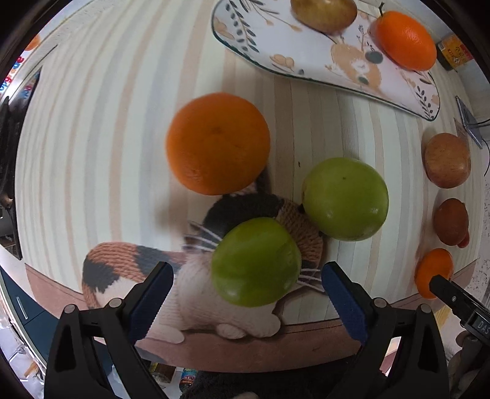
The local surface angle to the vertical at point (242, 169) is 46 degrees.
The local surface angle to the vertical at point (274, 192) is 90 degrees.
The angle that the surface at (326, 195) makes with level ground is 47 degrees.
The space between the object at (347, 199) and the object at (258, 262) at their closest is 17 mm.
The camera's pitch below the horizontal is 88 degrees.
